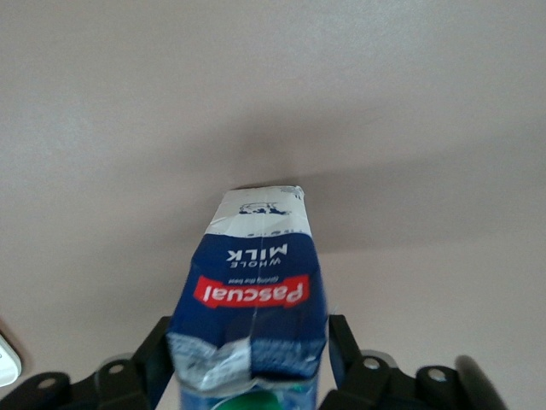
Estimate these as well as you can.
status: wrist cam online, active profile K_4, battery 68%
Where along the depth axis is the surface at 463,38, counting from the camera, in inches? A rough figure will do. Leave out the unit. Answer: 10
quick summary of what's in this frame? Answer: A blue and white Pascual whole milk carton, with its lettering upside down, sits between black gripper jaws against a plain pale surface, with part of a white rounded object at the left edge.
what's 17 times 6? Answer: 17 times 6 is 102.
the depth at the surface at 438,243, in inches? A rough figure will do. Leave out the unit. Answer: 12
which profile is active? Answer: K_4
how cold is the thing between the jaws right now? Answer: Can't tell its temperature from a photo.
